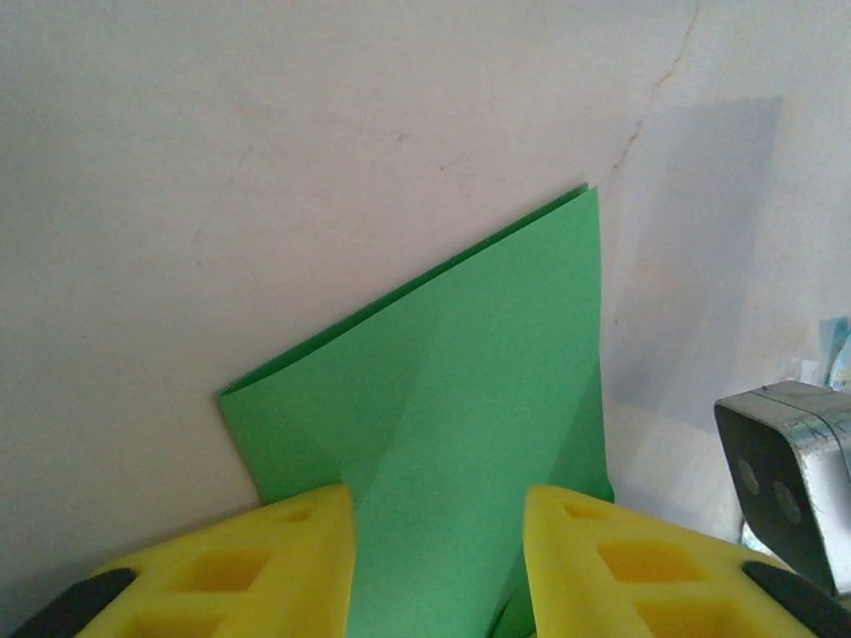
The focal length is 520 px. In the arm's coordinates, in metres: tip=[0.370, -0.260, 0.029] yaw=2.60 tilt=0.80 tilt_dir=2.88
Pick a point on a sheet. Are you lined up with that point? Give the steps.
Sheet: pixel (439, 532)
Where the gripper would land, going straight down: (390, 485)
Gap right in the image ≈ 0.014 m
Gap up in the image ≈ -0.017 m
Image right, in the arm's axes = (cos(yaw), sin(yaw)) = (cos(2.60), sin(2.60)) = (-0.857, 0.516)
Image up, in the arm's axes = (-sin(yaw), cos(yaw)) = (-0.516, -0.857)
Move = gap right × image right + gap up × image up = 0.014 × (-0.857, 0.516) + (-0.017) × (-0.516, -0.857) = (-0.003, 0.022) m
Target = tip + move = (0.370, -0.260) + (-0.003, 0.022) = (0.367, -0.238) m
Distance to move = √((-0.003)² + 0.022²) = 0.022 m
Lined up (within 0.02 m)? 0.022 ≥ 0.02, so no
